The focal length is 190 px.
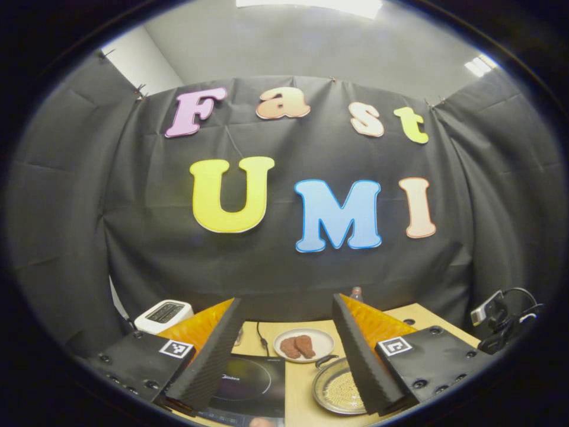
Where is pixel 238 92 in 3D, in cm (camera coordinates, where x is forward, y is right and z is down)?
(83.2, -25.4, -76.9)

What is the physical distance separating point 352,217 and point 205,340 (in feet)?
2.377

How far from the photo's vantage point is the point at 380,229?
0.718m

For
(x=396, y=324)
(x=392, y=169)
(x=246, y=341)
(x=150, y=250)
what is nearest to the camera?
(x=396, y=324)

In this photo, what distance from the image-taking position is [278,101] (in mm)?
833

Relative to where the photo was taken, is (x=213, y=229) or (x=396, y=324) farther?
(x=213, y=229)

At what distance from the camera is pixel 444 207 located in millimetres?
742

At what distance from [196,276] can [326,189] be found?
0.671 meters

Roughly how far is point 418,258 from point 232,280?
834 mm

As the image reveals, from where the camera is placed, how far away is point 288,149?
0.770 m

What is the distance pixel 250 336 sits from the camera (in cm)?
57.4

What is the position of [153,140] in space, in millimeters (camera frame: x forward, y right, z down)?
(724, -662, -421)

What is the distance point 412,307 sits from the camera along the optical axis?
615 millimetres

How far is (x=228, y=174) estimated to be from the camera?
743mm

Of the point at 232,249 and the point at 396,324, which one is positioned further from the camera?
the point at 232,249

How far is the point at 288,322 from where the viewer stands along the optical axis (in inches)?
27.69

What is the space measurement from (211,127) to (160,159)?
0.297 m

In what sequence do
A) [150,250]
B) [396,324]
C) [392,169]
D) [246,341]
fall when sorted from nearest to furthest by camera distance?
1. [396,324]
2. [246,341]
3. [150,250]
4. [392,169]

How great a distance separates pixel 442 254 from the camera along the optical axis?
0.696m

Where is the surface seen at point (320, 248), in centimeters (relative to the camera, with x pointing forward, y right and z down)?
(71.8, 14.0, 15.3)

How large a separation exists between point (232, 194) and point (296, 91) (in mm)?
759

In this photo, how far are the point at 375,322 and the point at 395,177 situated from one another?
86.1 cm

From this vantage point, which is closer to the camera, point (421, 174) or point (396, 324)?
point (396, 324)
